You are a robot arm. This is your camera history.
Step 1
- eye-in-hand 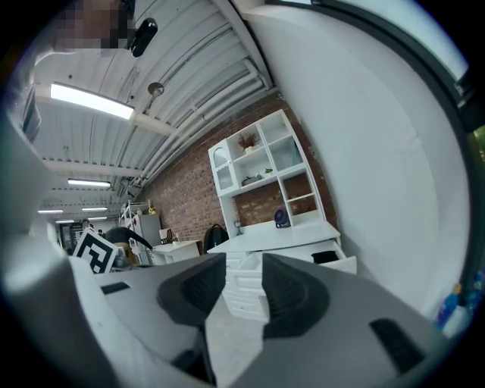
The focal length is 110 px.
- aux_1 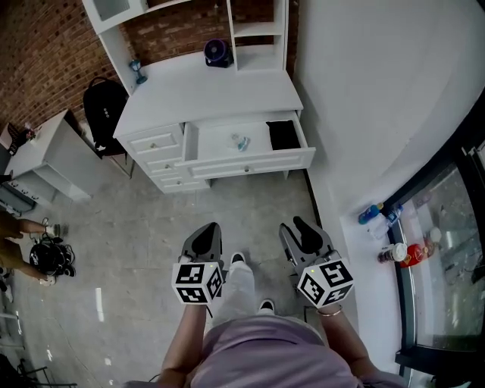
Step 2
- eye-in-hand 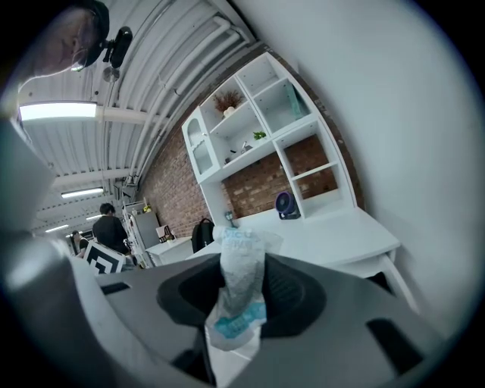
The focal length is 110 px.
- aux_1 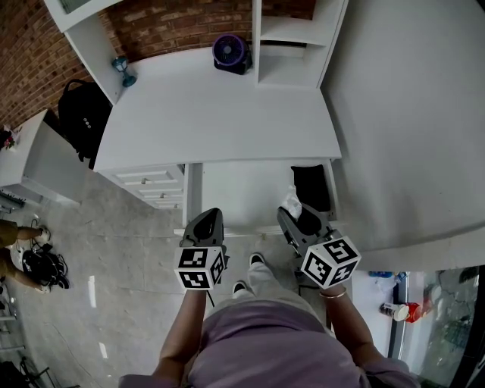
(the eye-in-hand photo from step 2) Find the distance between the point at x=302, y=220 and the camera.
I'd estimate 2.0 ft.
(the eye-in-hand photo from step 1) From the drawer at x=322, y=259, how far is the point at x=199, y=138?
roughly 7.8 ft
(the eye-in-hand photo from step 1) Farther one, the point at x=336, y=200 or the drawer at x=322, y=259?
The point at x=336, y=200 lies farther out.
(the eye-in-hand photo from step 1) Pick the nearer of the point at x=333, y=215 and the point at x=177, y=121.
Should be the point at x=333, y=215.
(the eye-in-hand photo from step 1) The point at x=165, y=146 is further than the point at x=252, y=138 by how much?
About 1.8 ft.
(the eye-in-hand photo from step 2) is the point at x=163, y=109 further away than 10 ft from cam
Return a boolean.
false
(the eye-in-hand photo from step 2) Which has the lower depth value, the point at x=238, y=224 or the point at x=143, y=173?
The point at x=238, y=224, by the look of it.
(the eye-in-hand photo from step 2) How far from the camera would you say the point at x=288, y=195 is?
Around 2.4 ft.
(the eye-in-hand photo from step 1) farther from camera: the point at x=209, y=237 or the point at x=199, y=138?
I'd go with the point at x=199, y=138.
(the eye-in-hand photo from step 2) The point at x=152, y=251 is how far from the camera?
Maybe 4.7 ft.
